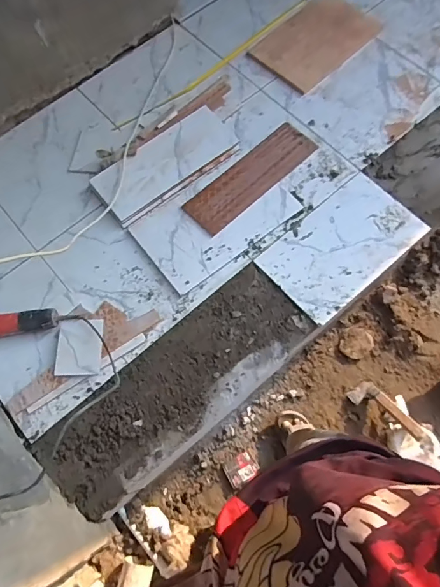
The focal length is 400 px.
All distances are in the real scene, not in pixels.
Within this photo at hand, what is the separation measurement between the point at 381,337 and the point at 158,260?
2.749ft

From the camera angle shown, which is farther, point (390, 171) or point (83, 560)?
point (390, 171)

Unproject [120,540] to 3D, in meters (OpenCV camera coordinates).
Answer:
(-0.311, 0.767, 1.216)

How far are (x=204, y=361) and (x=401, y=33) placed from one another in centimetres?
150.4

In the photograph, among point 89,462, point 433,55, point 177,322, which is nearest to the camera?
point 89,462

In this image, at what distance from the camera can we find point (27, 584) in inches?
27.39

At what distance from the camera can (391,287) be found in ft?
4.878

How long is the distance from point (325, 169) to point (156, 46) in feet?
2.819

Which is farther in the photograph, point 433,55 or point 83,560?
point 433,55

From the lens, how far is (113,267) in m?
1.315

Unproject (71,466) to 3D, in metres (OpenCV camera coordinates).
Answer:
(-0.409, 0.478, 1.085)

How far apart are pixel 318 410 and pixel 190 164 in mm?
957

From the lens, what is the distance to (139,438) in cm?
112.3

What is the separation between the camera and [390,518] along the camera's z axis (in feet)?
0.836

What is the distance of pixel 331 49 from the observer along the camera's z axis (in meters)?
1.611

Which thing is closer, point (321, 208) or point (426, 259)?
point (321, 208)

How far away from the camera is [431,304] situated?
1501 millimetres

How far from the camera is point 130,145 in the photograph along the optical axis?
143.0cm

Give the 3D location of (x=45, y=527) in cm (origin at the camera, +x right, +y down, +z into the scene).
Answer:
(-39.0, 52.3, 87.5)

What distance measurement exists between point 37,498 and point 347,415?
970 mm

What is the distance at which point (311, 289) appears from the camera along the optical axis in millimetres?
1259

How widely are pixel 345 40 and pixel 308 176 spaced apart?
0.659 metres

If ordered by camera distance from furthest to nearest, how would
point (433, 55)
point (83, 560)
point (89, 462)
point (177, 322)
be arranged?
point (433, 55) → point (177, 322) → point (89, 462) → point (83, 560)
